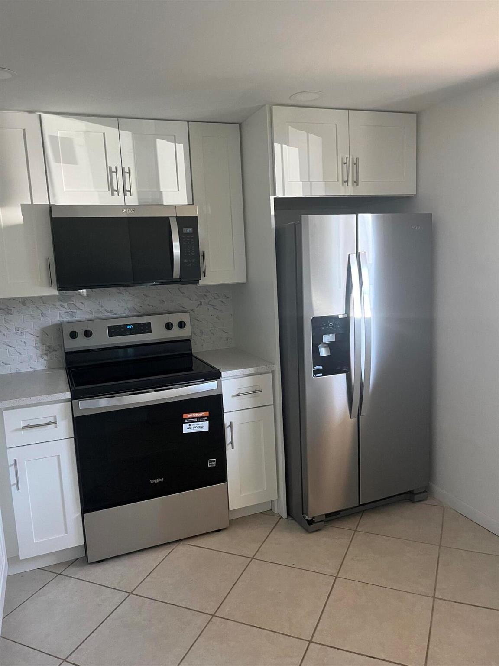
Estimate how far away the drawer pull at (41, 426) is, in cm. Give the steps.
Edges: (21, 427), (57, 423)
Actual size ≈ 16.9 cm
Size in pixels = sqrt((57 - 21)^2 + (427 - 423)^2) = 36 px
Focal length ≈ 500 px
Depth = focal length * actual size / size in pixels = 500 * 16.9 / 36 = 234.7 cm
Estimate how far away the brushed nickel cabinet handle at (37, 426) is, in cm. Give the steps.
Edges: (21, 427), (57, 423)
Actual size ≈ 16.9 cm
Size in pixels = sqrt((57 - 21)^2 + (427 - 423)^2) = 36 px
Depth = focal length * actual size / size in pixels = 500 * 16.9 / 36 = 234.7 cm
